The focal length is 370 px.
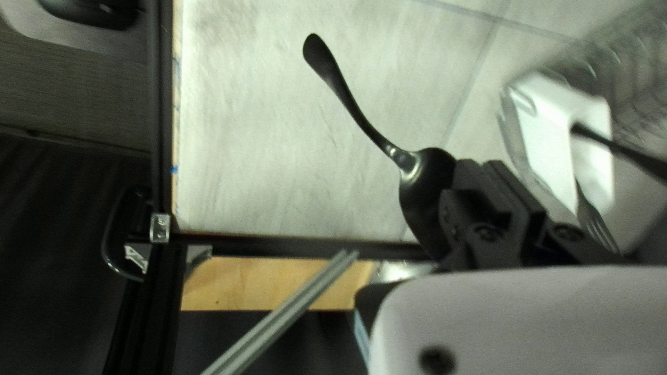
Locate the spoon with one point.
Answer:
(422,198)

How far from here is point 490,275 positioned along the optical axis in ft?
0.28

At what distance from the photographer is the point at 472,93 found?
17.09 inches

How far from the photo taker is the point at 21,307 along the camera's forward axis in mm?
742

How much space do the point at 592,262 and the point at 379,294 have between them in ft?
0.20

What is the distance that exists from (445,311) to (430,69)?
37.2cm

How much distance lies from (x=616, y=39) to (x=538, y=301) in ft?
1.62

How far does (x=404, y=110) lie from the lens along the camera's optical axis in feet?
1.41

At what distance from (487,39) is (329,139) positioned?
0.654 ft

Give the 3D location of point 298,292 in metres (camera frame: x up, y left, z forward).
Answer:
(-0.123, 0.037, 0.434)

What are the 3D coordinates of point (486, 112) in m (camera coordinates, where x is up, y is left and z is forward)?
(0.089, -0.189, 0.454)

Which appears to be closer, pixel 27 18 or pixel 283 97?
pixel 283 97

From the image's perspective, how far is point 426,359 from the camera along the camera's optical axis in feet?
0.23

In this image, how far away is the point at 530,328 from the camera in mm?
72

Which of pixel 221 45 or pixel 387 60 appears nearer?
pixel 221 45

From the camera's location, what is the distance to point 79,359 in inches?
27.32

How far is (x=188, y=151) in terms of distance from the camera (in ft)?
1.32

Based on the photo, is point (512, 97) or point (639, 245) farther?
point (639, 245)
